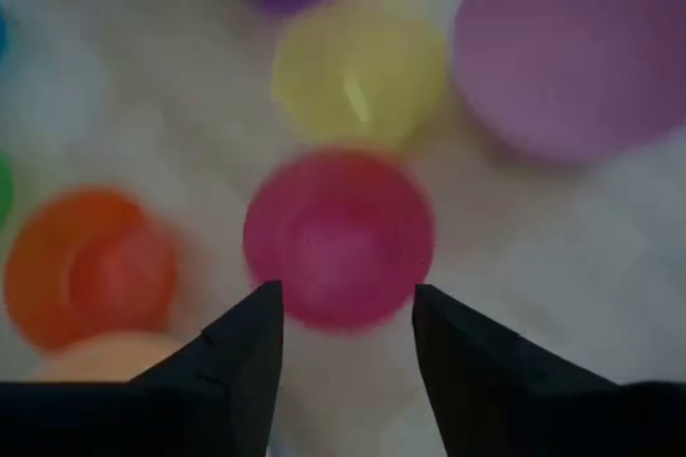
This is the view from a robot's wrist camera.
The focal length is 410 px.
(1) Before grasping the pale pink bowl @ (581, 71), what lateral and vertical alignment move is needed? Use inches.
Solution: Right 7.0 inches and up 2.3 inches.
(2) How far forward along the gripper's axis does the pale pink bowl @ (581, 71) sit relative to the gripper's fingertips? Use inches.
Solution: About 8.1 inches.
